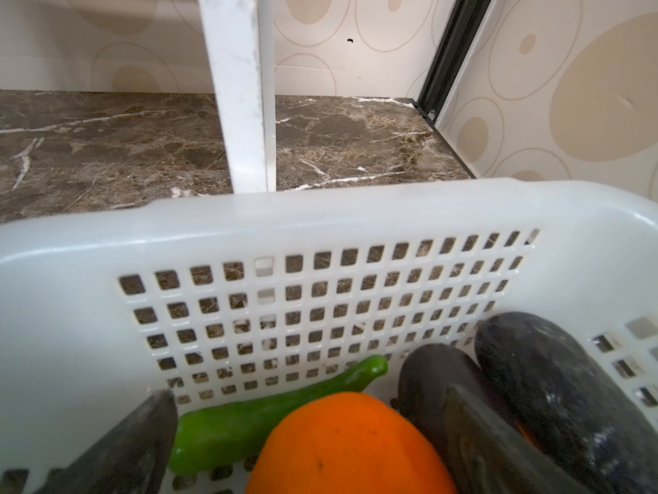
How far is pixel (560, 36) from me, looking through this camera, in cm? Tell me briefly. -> Pixel (560, 36) has a depth from the camera of 29.3 centimeters.
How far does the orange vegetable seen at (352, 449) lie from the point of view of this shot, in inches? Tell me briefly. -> The distance between the lens and the orange vegetable seen at (352, 449) is 3.3 inches.
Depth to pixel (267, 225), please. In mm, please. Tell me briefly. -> Pixel (267, 225) is at a depth of 87 millimeters.
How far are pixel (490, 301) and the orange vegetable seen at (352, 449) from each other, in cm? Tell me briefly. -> The 3D distance between pixel (490, 301) and the orange vegetable seen at (352, 449) comes to 10.3 centimeters.
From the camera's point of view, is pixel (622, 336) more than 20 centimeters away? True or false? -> false
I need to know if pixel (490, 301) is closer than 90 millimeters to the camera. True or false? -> false
